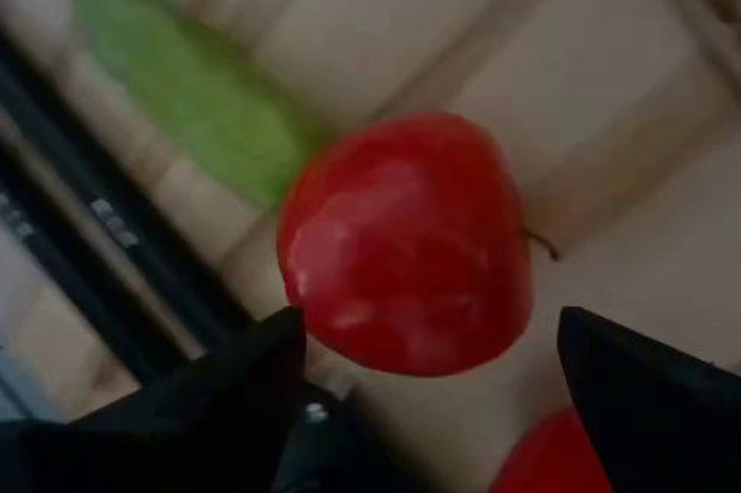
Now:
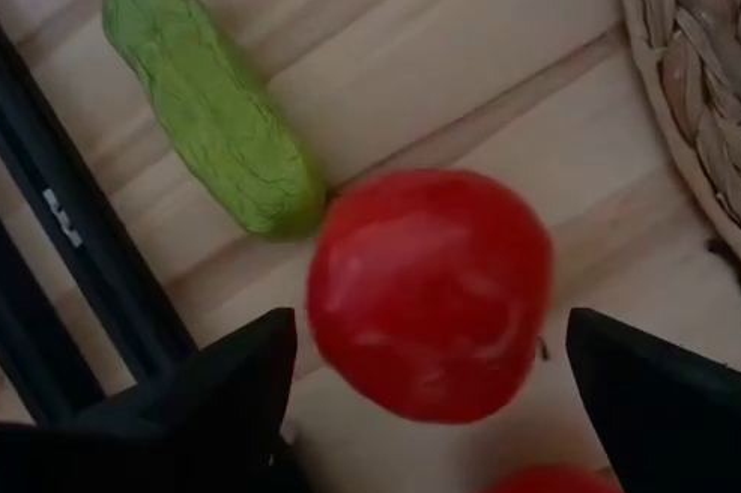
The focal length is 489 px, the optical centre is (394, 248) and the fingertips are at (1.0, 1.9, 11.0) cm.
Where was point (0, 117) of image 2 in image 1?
[47, 145]
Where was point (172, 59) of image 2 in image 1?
[149, 66]
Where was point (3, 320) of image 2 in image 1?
[98, 318]
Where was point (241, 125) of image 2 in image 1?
[223, 109]
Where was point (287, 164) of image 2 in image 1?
[273, 136]
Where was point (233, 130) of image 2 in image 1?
[218, 115]
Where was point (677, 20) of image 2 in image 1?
out of view
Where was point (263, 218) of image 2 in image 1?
[267, 192]
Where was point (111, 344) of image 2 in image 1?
[180, 327]
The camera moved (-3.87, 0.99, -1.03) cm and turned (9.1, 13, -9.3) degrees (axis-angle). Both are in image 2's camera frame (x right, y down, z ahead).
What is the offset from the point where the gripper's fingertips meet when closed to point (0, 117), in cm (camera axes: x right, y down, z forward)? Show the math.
Match in image 1: (47, 145)
Lens distortion: small
With the camera's turn undone = (47, 145) rotated by (-9.1, -13, 9.3) degrees = (-117, 137)
Parallax in x = -117 − 0 = -117 px
Pixels from centre = -117 − 394 = -511 px
Depth = (focal length × move right − pixels from centre × move ahead) / parallax = (489 × (-3.87) − (-511) × (-1.03)) / (-117) = (-1892.43 − 526.33) / (-117) = -2418.76 / (-117) = 20.7 cm
Right of the camera ≈ -16.9 cm
Down from the camera ≈ -5.6 cm
From the fingertips = (right, down, depth) − fingertips = (-16.9, -5.6, 20.7) − (1.0, 1.9, 11.0) = (-17.9, -7.5, 9.7) cm
Is that point where the fingertips would close? no
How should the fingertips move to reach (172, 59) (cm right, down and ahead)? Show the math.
Match in image 1: (149, 66)
Lens distortion: small
With the camera's turn undone = (149, 66) rotated by (-9.1, -13, 9.3) degrees = (41, 82)
Parallax in x = 41 − 172 = -131 px
Pixels from centre = 41 − 394 = -353 px
Depth = (focal length × move right − pixels from centre × move ahead) / parallax = (489 × (-3.87) − (-353) × (-1.03)) / (-131) = (-1892.43 − 363.59) / (-131) = -2256.02 / (-131) = 17.2 cm
Right of the camera = (x − centre x) × depth / focal length = (172 − 394) × 17.2 / 489 = -7.8 cm
Down from the camera = (y − centre y) × depth / focal length = (59 − 248) × 17.2 / 489 = -6.6 cm
From the fingertips = (right, down, depth) − fingertips = (-7.8, -6.6, 17.2) − (1.0, 1.9, 11.0) = (-8.8, -8.5, 6.2) cm
Is that point where the fingertips would close? no
